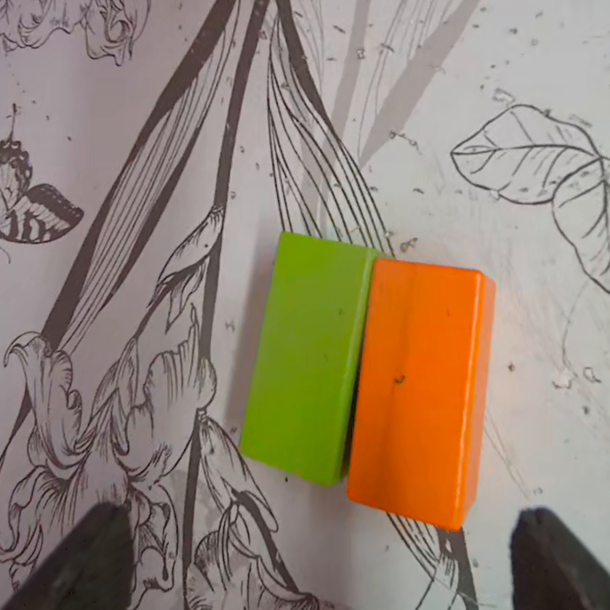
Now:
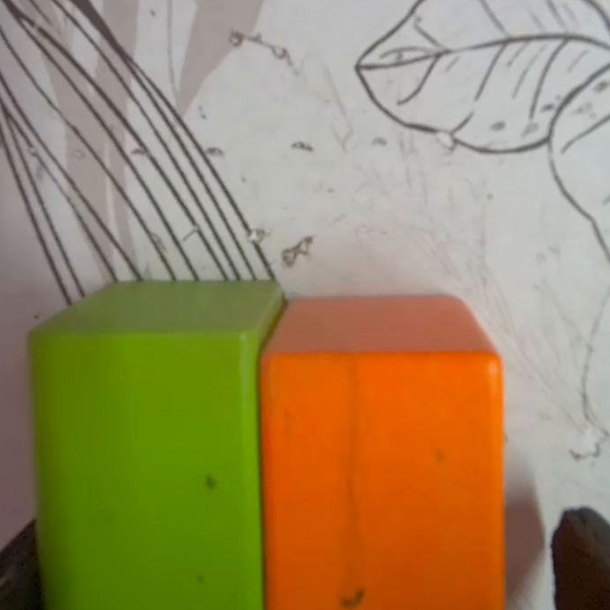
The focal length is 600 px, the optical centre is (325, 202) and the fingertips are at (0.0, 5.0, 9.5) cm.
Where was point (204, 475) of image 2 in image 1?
[338, 308]
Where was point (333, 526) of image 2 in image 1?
[394, 344]
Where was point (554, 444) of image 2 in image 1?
[543, 376]
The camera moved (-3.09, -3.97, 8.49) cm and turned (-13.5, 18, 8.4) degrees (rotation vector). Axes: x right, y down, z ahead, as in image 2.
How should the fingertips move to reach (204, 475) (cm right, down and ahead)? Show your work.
In image 1: (338, 308)
Lens distortion: small
Corrected for the turn = (338, 308) rotated by (13.5, -18, -8.4) degrees = (151, 177)
Shift in y = 177 - 475 = -298 px
Pixels from centre = 177 - 202 = -25 px
Depth = (focal length * move down - pixels from centre * move ahead) / shift = (600 * (-3.97) - (-25) * 8.49) / (-298) = (-2382 - (-212.25)) / (-298) = -2169.75 / (-298) = 7.3 cm
Right of the camera ≈ -1.5 cm
Down from the camera ≈ 3.1 cm
Offset = (right, down, depth) - fingertips = (-1.5, 3.1, 7.3) - (0.0, 5.0, 9.5) = (-1.5, -1.9, -2.2) cm
Between the fingers? no
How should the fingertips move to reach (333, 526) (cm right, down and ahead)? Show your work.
In image 1: (394, 344)
Lens distortion: small
Corrected for the turn = (394, 344) rotated by (13.5, -18, -8.4) degrees = (214, 203)
Shift in y = 203 - 526 = -323 px
Pixels from centre = 203 - 202 = 1 px
Depth = (focal length * move down - pixels from centre * move ahead) / shift = (600 * (-3.97) - 1 * 8.49) / (-323) = (-2382 - 8.49) / (-323) = -2390.49 / (-323) = 7.4 cm
Right of the camera ≈ 0.1 cm
Down from the camera ≈ 3.7 cm
Offset = (right, down, depth) - fingertips = (0.1, 3.7, 7.4) - (0.0, 5.0, 9.5) = (0.1, -1.3, -2.1) cm
Between the fingers? no
